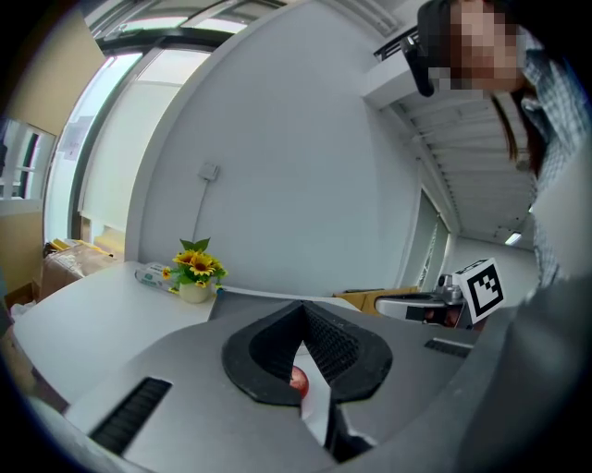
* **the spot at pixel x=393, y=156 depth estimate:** 111cm
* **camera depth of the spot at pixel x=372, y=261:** 114cm
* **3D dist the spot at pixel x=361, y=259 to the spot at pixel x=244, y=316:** 114cm
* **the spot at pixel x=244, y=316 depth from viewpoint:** 8cm
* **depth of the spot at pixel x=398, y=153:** 114cm
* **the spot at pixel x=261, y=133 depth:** 63cm
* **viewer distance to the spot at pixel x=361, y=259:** 107cm
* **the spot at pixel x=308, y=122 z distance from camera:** 72cm
